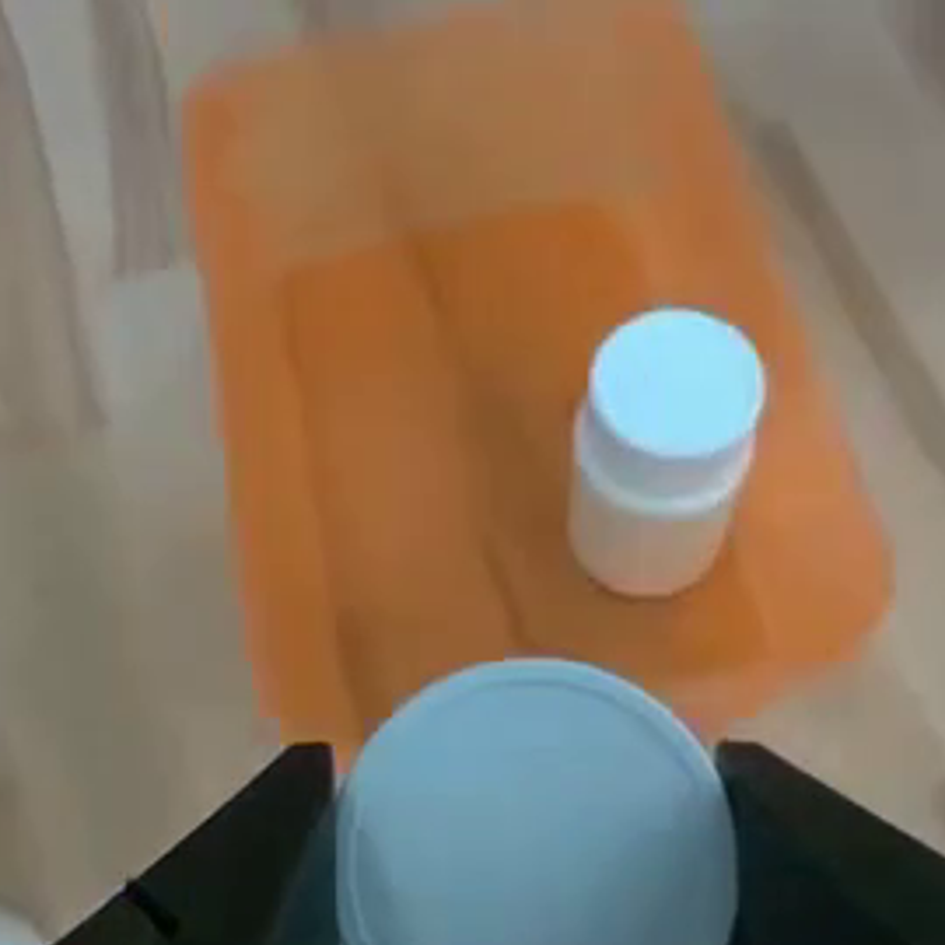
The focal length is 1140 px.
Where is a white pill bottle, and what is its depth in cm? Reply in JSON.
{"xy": [677, 376], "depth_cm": 23.3}
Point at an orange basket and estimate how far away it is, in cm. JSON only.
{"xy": [467, 176], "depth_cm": 34.6}
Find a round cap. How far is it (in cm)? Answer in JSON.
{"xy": [537, 841], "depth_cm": 9.7}
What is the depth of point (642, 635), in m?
0.290
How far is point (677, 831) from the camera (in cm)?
9.7
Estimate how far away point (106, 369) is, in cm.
33.2
